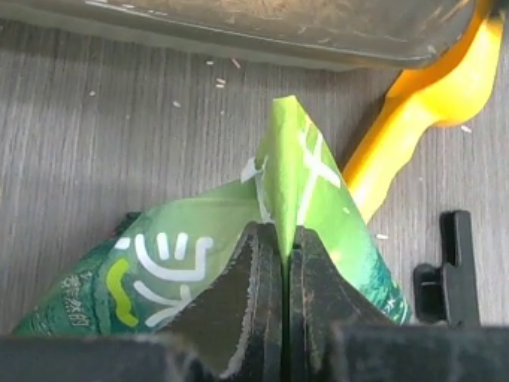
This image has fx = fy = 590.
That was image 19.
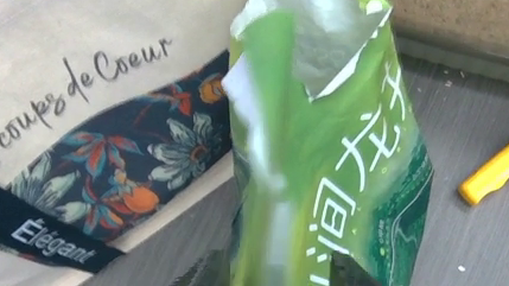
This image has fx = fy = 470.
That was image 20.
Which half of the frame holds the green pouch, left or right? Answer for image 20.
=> right
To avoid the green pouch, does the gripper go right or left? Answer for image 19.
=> right
